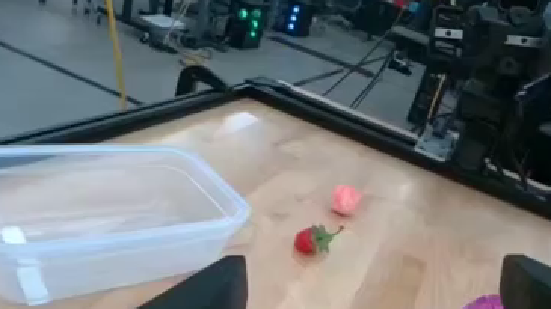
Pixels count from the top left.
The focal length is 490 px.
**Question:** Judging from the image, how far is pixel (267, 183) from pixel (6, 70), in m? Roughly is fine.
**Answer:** approximately 2.73 meters

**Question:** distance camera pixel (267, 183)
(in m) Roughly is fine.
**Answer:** approximately 0.52 meters

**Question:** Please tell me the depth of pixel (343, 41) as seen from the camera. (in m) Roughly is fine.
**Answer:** approximately 4.67 meters

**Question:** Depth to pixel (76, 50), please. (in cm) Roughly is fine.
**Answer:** approximately 336 centimeters

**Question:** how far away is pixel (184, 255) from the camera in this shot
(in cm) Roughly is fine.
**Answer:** approximately 34 centimeters

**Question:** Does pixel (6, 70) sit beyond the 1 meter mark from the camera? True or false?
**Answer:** true

